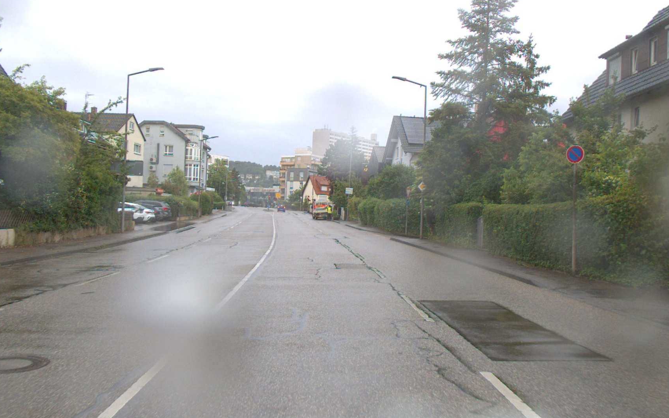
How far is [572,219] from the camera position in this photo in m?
15.6

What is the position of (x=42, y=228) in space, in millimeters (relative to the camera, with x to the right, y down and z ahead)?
(-10802, 677, 23479)

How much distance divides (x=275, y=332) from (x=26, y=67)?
17.4 m

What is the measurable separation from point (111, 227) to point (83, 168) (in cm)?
625

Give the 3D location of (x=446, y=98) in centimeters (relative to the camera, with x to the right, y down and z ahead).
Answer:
(578, -541, 3262)

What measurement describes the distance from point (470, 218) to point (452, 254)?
4.41 m

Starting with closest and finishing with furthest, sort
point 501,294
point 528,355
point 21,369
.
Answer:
1. point 21,369
2. point 528,355
3. point 501,294

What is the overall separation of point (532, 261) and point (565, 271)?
2.68 m

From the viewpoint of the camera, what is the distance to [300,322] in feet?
29.4

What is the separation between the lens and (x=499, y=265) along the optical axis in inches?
696

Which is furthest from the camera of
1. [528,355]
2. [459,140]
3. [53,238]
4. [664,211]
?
[459,140]

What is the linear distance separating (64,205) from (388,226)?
87.4ft

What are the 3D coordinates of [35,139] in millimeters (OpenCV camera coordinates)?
(-9930, -2215, 21104)

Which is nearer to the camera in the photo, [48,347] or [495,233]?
[48,347]

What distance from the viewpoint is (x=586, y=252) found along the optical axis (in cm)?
1502

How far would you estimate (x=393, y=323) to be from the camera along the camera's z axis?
29.6 ft

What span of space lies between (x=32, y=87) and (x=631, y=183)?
19.4 metres

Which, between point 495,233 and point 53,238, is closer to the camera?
point 495,233

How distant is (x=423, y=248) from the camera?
2648 cm

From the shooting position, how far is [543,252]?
58.4 ft

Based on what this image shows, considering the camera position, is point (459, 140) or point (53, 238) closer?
point (53, 238)

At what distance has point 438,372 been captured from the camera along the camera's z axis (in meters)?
6.30

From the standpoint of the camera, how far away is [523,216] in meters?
19.0
